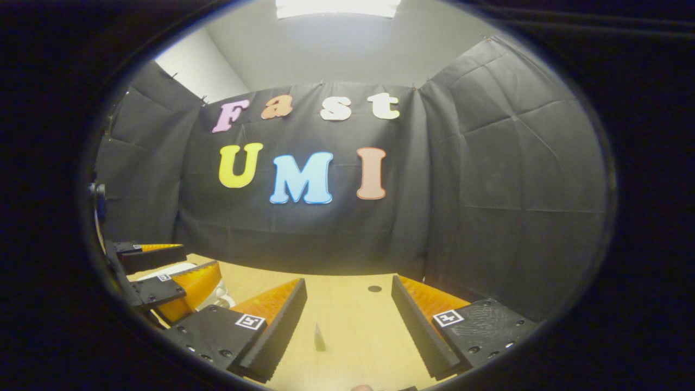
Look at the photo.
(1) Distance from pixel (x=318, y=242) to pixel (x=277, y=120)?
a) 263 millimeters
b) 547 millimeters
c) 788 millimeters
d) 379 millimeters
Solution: c
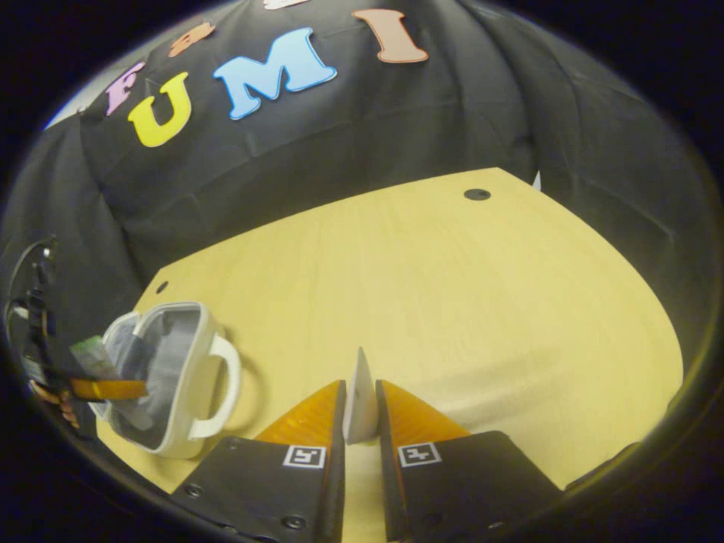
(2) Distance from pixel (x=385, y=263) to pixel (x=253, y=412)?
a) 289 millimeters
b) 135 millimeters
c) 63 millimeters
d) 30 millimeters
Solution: a
